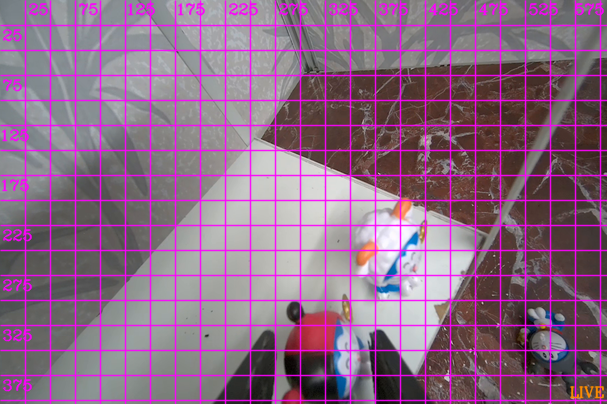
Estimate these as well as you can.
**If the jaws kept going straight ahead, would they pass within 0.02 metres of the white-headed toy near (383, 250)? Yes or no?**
no

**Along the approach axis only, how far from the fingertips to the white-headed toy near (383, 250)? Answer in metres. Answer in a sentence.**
Projected onto the approach axis, the distance from the fingertips to the white-headed toy near (383, 250) comes to 0.011 metres.

